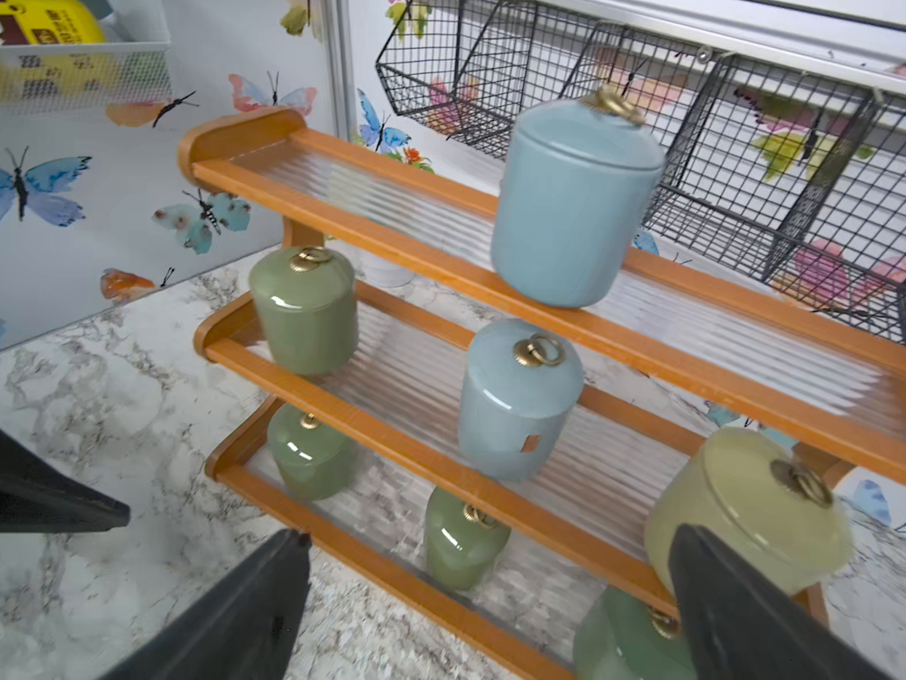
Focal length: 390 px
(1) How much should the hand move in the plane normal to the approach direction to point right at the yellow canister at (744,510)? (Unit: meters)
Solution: The gripper should go 0.136 m right and 0.079 m down.
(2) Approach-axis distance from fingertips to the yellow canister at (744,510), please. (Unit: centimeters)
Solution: 8.0 cm or so.
